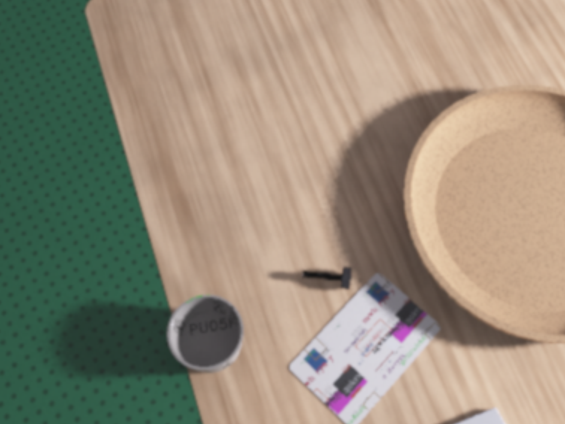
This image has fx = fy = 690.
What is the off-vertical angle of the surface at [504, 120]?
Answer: about 65°
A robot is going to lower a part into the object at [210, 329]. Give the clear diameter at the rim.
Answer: about 4.2 cm
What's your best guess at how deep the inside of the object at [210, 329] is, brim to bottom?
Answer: about 2.5 cm
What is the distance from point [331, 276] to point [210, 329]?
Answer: about 8.3 cm
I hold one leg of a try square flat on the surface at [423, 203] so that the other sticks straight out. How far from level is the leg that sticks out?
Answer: about 61°
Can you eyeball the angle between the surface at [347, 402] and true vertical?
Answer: about 90°
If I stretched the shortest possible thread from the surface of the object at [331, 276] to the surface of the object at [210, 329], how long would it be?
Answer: about 5.0 cm
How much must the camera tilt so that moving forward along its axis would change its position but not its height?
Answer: about 67°
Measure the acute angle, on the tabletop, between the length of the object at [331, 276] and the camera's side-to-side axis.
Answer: about 6°
